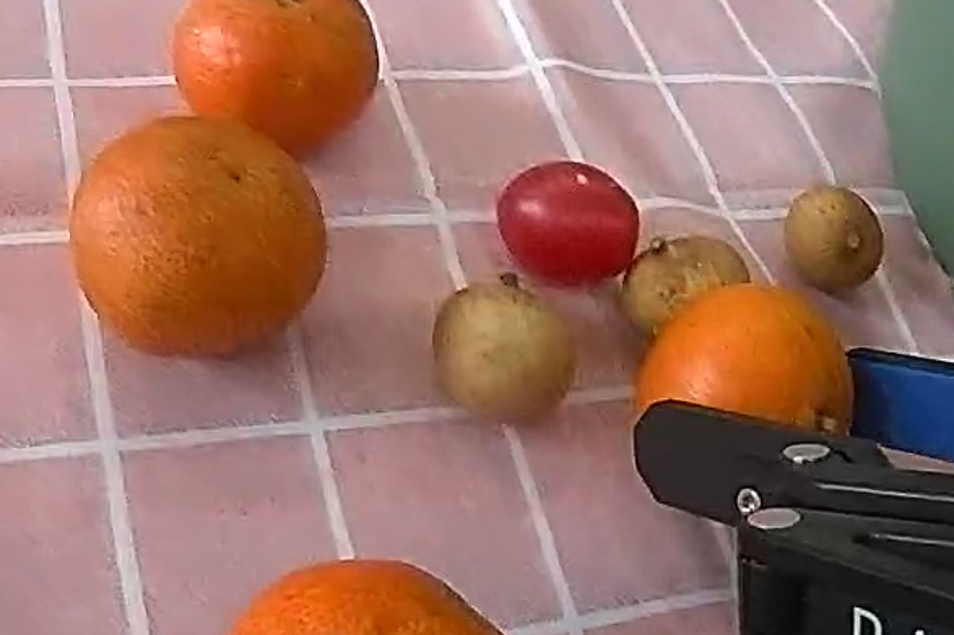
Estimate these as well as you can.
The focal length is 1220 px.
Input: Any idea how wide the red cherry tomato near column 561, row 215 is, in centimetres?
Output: about 2.9 cm
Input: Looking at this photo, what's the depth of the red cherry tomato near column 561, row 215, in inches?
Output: about 9.4 in
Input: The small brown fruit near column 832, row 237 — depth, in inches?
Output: about 10.2 in
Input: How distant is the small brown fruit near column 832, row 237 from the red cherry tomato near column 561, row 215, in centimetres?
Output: about 6.9 cm
